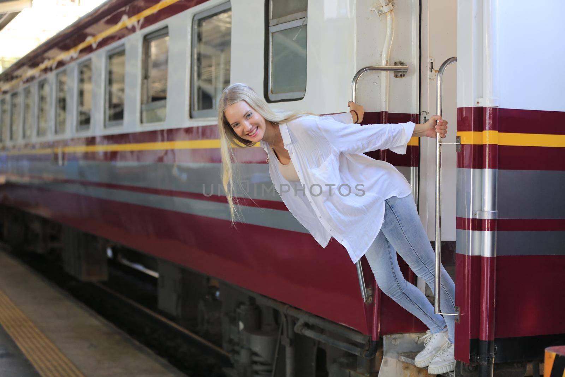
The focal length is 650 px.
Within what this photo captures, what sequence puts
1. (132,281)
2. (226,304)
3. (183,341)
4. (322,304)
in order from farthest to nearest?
1. (132,281)
2. (183,341)
3. (226,304)
4. (322,304)

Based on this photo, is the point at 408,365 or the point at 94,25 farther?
the point at 94,25

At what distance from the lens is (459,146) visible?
3092mm

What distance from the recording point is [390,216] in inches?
124

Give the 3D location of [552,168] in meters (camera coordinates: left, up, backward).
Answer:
(-1.32, 0.10, -3.16)

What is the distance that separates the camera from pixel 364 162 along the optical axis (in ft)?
10.4

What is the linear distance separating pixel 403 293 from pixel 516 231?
0.62 meters

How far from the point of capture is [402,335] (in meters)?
3.54

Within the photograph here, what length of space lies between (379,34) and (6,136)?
35.7ft

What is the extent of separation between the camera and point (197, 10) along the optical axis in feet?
15.9

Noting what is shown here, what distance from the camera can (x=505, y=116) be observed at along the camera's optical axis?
306cm

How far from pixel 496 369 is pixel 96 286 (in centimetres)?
746

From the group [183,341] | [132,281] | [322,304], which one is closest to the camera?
[322,304]

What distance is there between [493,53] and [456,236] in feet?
2.89

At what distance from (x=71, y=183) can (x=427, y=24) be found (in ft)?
19.1

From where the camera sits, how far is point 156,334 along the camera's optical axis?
718cm

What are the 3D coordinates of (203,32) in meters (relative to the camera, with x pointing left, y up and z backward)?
(0.59, 1.17, -4.88)

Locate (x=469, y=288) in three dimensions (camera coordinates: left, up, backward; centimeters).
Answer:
(-89, -47, -306)

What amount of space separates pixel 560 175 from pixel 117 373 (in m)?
3.86

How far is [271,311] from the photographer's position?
4762mm

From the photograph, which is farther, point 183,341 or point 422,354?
point 183,341

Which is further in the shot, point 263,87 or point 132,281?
point 132,281

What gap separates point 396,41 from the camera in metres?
3.41
